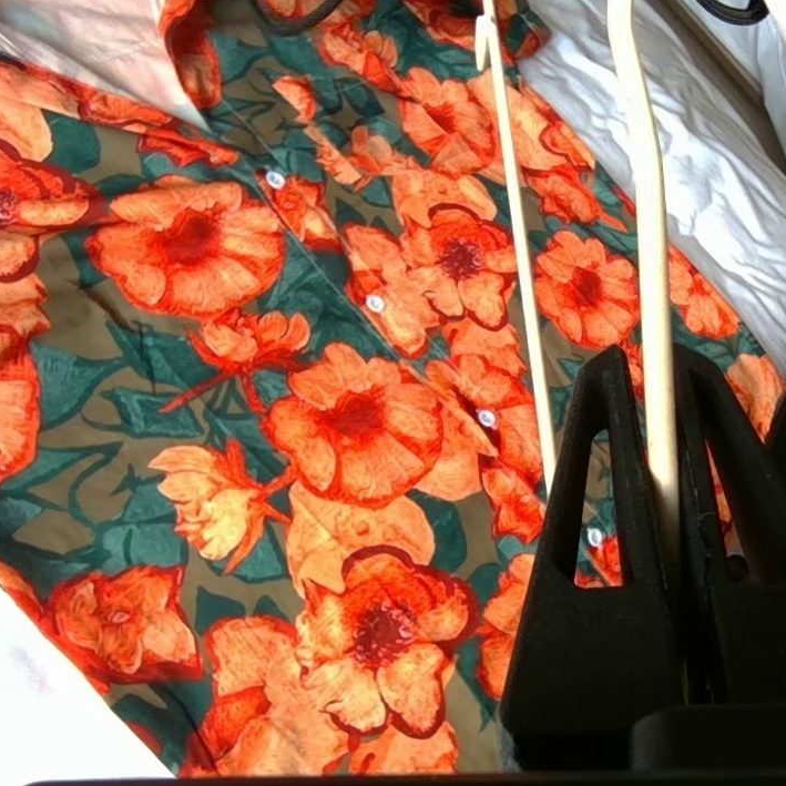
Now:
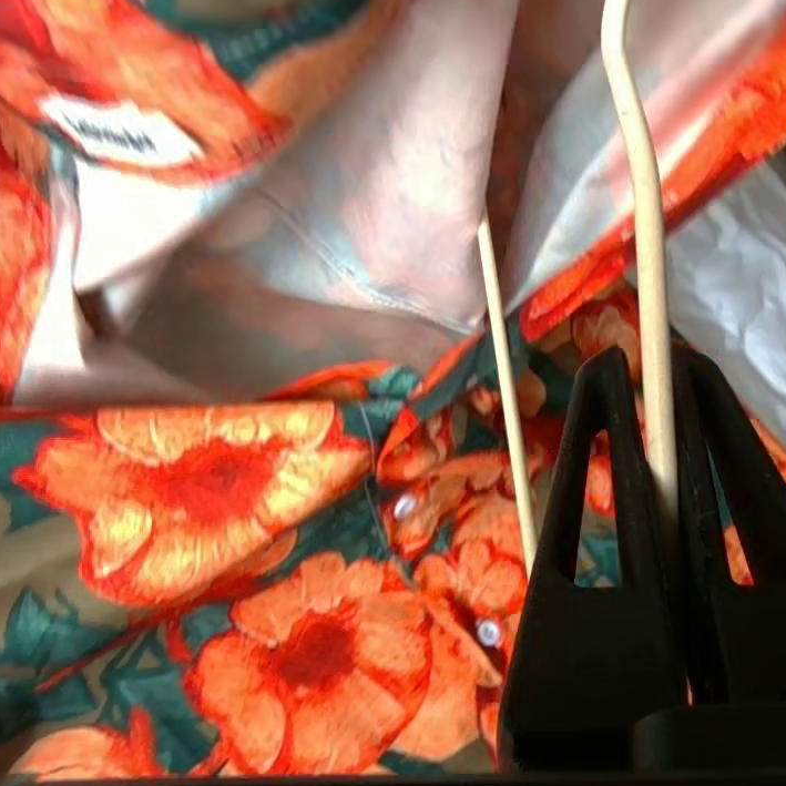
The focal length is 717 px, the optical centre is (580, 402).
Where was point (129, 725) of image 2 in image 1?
[226, 449]
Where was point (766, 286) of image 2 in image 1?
[714, 184]
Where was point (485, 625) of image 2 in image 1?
[483, 413]
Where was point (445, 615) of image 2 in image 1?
[452, 403]
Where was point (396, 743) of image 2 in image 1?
[418, 485]
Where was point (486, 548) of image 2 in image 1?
[481, 361]
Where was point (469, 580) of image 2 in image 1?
[471, 381]
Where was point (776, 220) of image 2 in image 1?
[725, 133]
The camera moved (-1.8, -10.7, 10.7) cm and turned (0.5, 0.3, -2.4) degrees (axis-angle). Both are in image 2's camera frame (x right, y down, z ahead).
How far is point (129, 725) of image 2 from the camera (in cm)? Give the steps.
Match in image 1: (226, 449)
Lens distortion: small
With the camera's turn undone = (226, 449) rotated by (-0.5, -0.3, 2.4) degrees = (219, 440)
Shift in y = 440 - 725 = -285 px
Pixels from centre = 440 - 402 = 38 px
Depth = (focal length * move down - pixels from centre * move ahead) / shift = (717 * (-10.7) - 38 * 10.7) / (-285) = (-7671.9 - 406.6) / (-285) = -8078.5 / (-285) = 28.3 cm
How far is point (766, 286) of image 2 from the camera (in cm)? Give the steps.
Match in image 1: (714, 184)
Lens distortion: small
With the camera's turn undone = (714, 184) rotated by (-0.5, -0.3, 2.4) degrees = (719, 197)
Shift in y = 197 - 286 = -89 px
Pixels from centre = 197 - 402 = -205 px
Depth = (focal length * move down - pixels from centre * move ahead) / shift = (717 * (-10.7) - (-205) * 10.7) / (-89) = (-7671.9 - (-2193.5)) / (-89) = -5478.4 / (-89) = 61.6 cm
